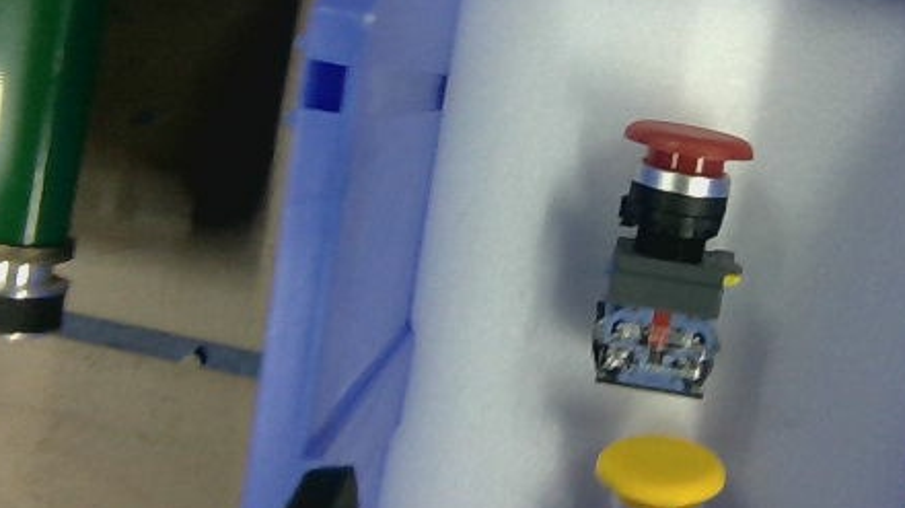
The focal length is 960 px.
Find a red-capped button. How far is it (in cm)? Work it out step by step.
Position in the image: (690, 151)
Edge pixels: (634, 140), (750, 159)
Apparent span = sqrt((750 - 634)**2 + (159 - 140)**2) = 118 px
True span ~ 3.3 cm
Distance = focal length * true span / apparent span = 960 * 3.3 / 118 = 26.8 cm
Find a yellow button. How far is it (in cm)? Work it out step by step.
Position in the image: (663, 476)
Edge pixels: (597, 476), (725, 476)
Apparent span = 725 - 597 = 128 px
True span ~ 3.8 cm
Distance = focal length * true span / apparent span = 960 * 3.8 / 128 = 28.5 cm
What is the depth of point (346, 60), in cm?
19.5
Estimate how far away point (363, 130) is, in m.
0.21
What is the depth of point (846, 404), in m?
0.31
